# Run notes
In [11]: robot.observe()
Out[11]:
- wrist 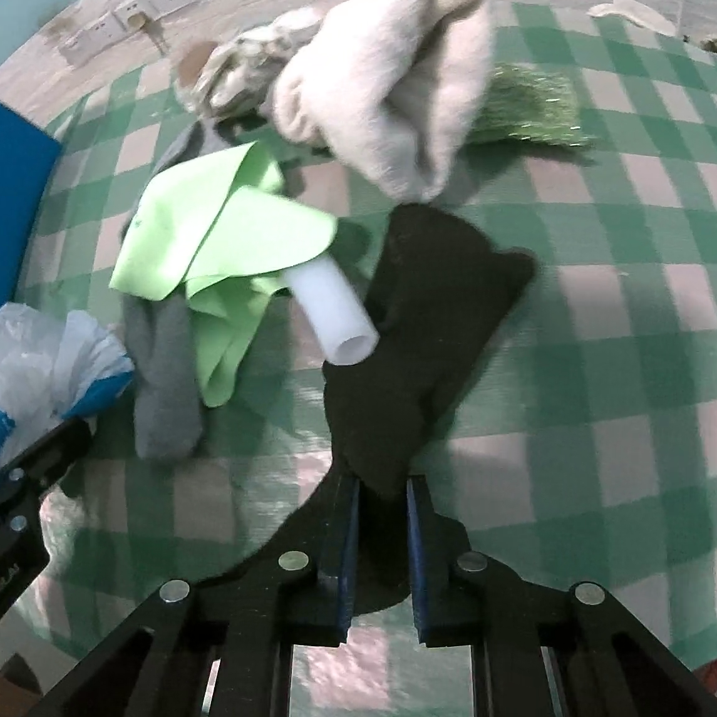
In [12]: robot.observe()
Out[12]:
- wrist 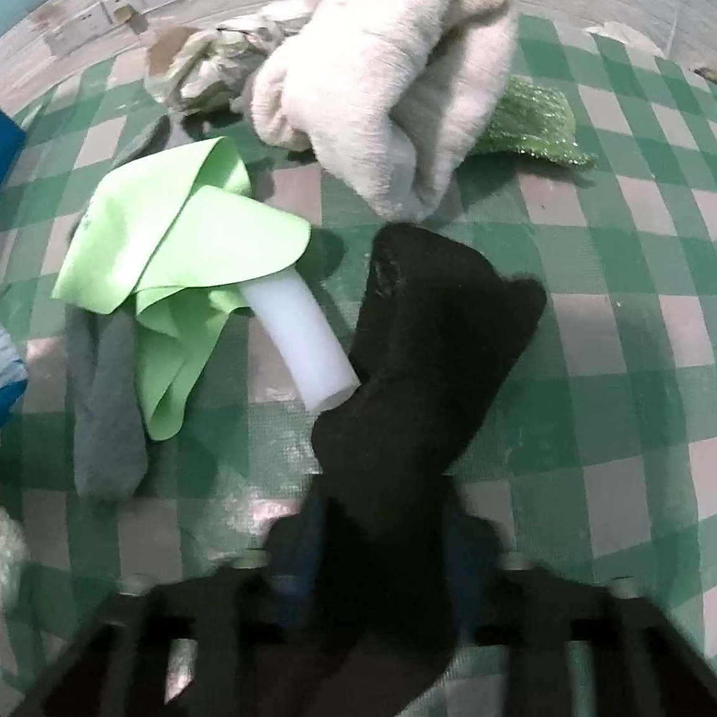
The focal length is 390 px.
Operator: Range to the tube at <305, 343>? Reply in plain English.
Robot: 4.8 inches, roughly.
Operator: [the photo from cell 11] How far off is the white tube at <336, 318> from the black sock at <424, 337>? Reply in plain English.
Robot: They're about 1.3 inches apart.
